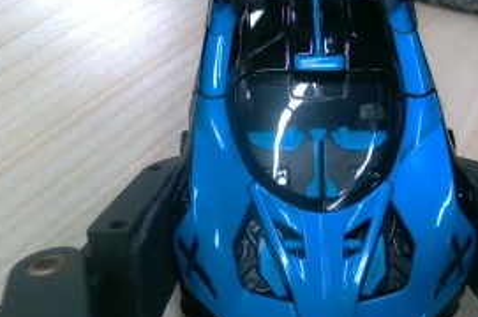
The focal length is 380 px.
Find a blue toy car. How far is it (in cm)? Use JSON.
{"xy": [325, 235], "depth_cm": 7.2}
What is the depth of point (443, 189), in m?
0.08
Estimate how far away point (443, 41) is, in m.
0.14
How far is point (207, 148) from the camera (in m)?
0.08
